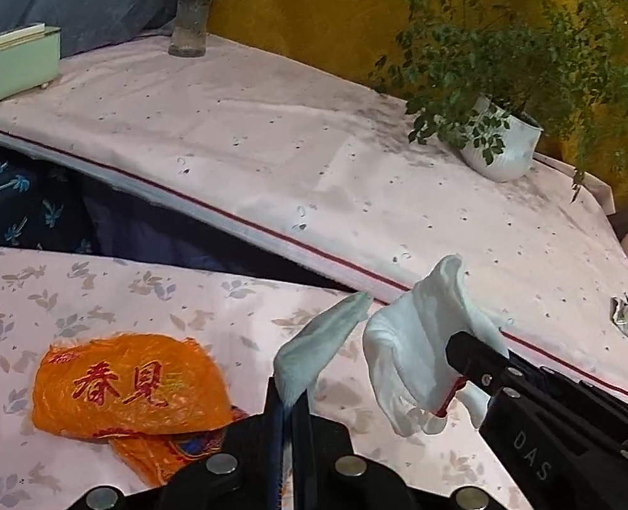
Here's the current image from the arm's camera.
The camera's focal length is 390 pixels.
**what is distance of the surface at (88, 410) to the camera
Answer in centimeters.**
21.0 cm

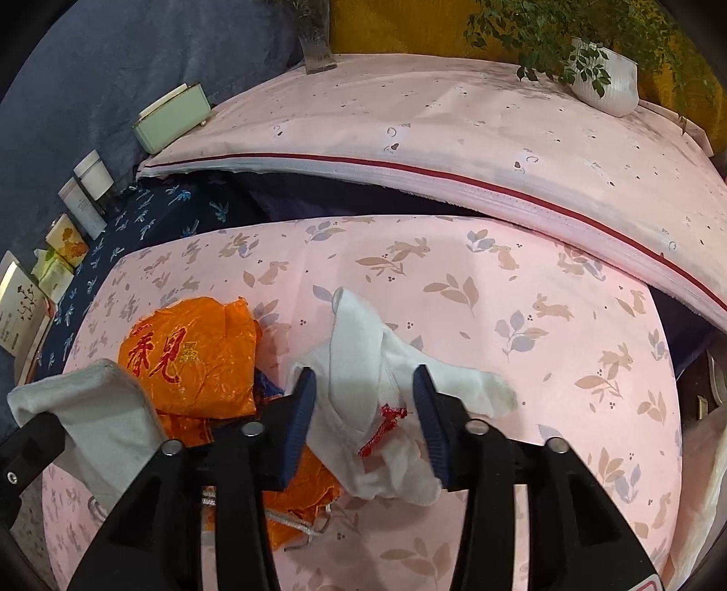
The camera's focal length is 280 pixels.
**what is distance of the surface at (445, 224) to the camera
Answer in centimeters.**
20.5 cm

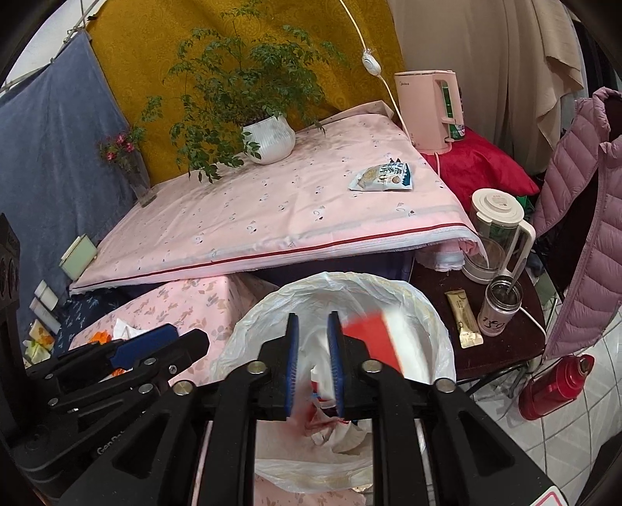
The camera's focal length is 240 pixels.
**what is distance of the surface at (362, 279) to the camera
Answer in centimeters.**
28.6 cm

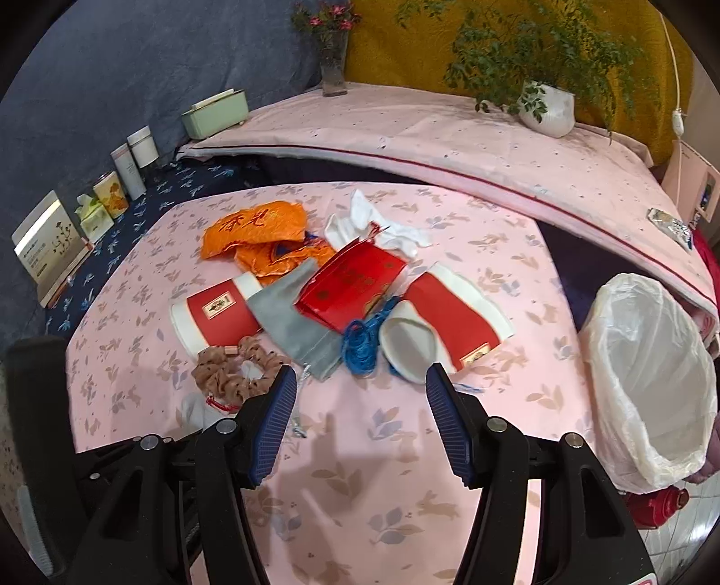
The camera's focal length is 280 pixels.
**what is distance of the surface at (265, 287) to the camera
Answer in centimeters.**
23.0 cm

